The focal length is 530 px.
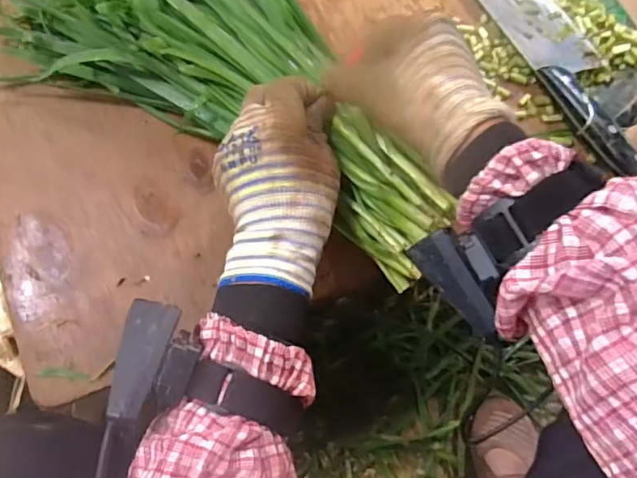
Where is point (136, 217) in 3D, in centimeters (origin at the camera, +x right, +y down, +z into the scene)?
(-15.6, -1.7, 43.4)

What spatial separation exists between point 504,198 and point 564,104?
23.8 cm

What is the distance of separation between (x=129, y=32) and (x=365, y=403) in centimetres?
55.2

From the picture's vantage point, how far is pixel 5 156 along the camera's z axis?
1.455 ft

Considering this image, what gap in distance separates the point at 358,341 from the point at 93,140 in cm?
45.0

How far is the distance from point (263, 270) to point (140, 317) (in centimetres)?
7.8

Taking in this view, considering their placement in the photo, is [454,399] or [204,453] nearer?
[204,453]

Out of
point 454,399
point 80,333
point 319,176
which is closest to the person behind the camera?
point 319,176

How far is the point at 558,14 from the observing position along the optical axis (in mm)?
529

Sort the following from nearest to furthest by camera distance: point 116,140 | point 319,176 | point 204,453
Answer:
point 204,453
point 319,176
point 116,140

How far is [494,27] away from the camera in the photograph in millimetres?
511

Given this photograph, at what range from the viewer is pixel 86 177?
442 millimetres

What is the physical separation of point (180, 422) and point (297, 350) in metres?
0.076

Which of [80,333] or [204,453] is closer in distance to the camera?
[204,453]

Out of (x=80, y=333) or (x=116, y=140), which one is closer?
(x=80, y=333)

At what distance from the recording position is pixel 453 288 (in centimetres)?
32.9

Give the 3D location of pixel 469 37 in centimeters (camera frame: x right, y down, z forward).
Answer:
(13.7, -18.6, 51.1)

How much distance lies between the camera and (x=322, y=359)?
2.458 ft

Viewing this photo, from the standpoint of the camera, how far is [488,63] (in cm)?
50.2

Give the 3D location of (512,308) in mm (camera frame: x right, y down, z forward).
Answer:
(96, 36, 277)

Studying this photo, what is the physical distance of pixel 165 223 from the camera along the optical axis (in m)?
0.433

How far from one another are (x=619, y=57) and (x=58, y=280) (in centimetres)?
54.4

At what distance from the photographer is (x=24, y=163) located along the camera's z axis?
1.454 feet
